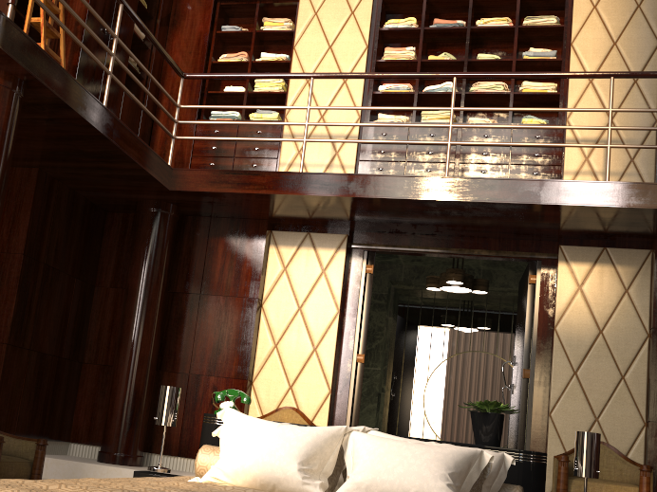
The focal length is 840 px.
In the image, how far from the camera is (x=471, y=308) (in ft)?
26.0

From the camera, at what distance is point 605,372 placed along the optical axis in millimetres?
5715

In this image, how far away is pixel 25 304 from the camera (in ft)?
18.2

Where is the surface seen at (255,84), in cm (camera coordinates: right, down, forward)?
(-60, -133, 697)

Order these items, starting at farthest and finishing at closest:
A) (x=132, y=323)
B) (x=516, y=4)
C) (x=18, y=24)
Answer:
1. (x=516, y=4)
2. (x=132, y=323)
3. (x=18, y=24)

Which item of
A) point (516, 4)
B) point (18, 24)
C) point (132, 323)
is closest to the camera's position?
point (18, 24)

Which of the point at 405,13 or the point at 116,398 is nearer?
the point at 116,398

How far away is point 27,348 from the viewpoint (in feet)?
18.4

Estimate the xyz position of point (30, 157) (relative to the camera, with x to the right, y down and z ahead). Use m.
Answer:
(-1.96, -0.58, 5.46)

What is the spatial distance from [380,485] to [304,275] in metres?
3.46

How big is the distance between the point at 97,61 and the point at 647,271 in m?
3.83

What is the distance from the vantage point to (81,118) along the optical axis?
184 inches

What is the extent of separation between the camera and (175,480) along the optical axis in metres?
3.13

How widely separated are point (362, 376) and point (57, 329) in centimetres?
226

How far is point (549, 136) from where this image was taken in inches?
247

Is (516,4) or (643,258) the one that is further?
(516,4)

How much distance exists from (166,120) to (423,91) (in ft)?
6.87

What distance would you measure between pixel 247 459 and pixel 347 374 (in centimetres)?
317

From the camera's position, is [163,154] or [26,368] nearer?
[26,368]

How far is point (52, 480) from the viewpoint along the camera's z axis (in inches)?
94.8

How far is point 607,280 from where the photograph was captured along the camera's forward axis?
5867 mm

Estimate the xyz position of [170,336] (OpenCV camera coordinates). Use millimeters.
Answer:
(-1196, 682, 6285)

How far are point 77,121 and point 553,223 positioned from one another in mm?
3117
